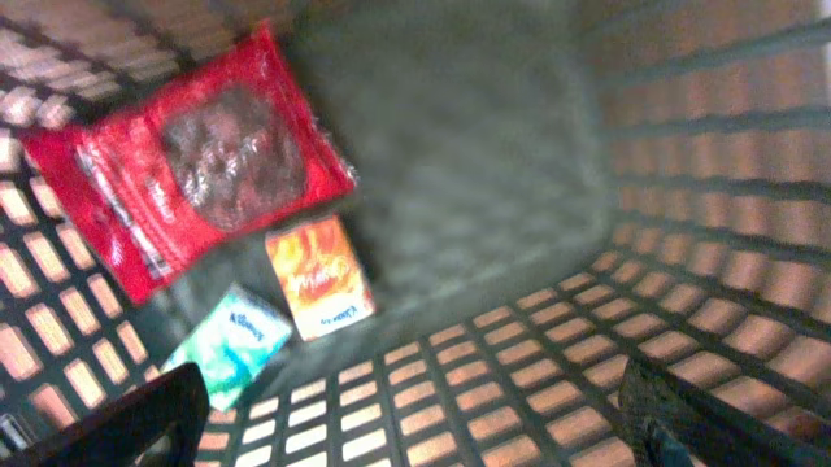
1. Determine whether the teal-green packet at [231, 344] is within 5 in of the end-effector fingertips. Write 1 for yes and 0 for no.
0
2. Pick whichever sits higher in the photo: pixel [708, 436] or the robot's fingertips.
the robot's fingertips
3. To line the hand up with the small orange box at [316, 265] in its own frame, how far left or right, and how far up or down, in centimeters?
left by 6.9, then down by 7.5
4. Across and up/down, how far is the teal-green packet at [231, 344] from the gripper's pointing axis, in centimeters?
left by 12.6, then down by 12.1
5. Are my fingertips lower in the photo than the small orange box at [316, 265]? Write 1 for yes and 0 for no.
1
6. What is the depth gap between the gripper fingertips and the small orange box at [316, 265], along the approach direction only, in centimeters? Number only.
18.1
